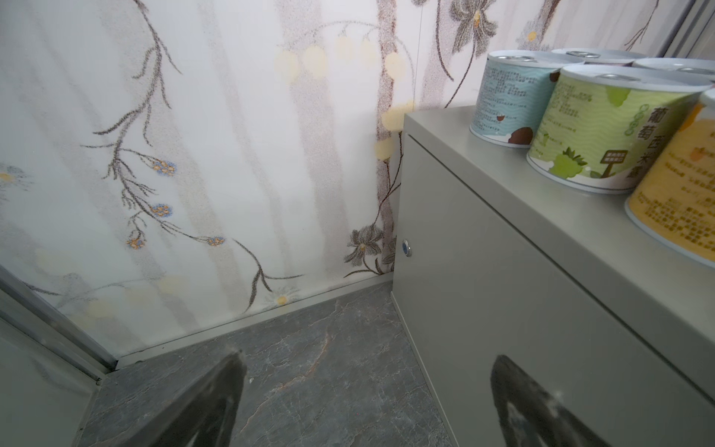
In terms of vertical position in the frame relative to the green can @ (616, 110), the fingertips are further down.
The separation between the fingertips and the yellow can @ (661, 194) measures 17.9 cm.
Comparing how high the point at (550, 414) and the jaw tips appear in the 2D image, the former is lower.
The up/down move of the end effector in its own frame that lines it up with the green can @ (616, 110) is 7.6 cm up.
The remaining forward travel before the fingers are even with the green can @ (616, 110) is 9.7 cm.
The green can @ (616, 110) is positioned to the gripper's right.
